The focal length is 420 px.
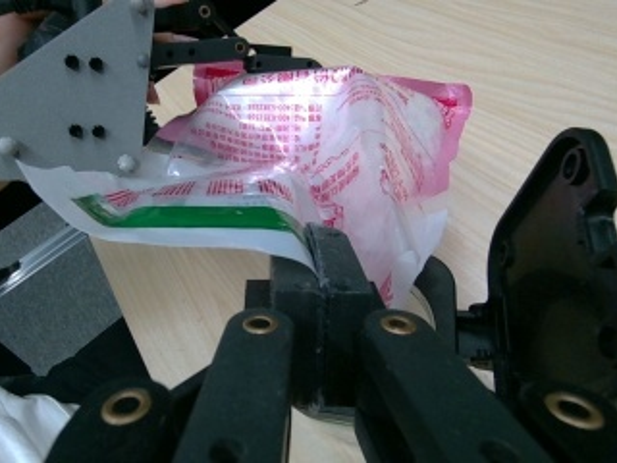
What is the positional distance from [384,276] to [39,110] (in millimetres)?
126

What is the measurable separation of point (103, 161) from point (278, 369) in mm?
107

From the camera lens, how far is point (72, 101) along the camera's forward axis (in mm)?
125

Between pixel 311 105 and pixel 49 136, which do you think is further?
pixel 311 105

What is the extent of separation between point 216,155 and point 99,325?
1.080m

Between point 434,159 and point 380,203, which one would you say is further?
point 434,159

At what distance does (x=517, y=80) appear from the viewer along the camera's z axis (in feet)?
1.149

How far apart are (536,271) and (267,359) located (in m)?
0.107

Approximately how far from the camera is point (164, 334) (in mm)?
297

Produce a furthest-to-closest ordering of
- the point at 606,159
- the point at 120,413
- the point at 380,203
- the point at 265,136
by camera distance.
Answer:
1. the point at 265,136
2. the point at 380,203
3. the point at 606,159
4. the point at 120,413

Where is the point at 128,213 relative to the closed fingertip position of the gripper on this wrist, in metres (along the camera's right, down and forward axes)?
(-0.052, -0.012, 0.007)

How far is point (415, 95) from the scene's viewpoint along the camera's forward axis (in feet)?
0.626

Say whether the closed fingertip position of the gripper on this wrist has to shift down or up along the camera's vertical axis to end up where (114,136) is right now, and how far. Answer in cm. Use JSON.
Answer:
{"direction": "up", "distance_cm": 3.8}

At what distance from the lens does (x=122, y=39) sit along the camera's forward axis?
0.415 feet

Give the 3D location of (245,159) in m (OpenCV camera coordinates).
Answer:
(-0.027, -0.031, 0.176)

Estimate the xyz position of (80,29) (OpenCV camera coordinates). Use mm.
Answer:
(-69, -61, 120)

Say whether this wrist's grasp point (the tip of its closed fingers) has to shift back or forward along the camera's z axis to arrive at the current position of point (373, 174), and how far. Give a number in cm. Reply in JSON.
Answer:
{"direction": "forward", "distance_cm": 4.3}

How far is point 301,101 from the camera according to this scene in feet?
0.576

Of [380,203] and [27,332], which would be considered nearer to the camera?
[380,203]

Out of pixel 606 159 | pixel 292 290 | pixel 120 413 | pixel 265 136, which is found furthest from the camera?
pixel 265 136

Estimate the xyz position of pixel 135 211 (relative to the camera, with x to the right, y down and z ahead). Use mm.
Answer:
(-52, -6, 121)

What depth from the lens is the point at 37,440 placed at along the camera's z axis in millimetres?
284

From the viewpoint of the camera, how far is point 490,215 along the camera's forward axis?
0.289 metres

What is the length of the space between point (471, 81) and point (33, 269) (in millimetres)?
1356

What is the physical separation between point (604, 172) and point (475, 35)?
0.342m

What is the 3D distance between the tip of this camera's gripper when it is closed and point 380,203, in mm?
53

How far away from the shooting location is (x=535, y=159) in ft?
1.001
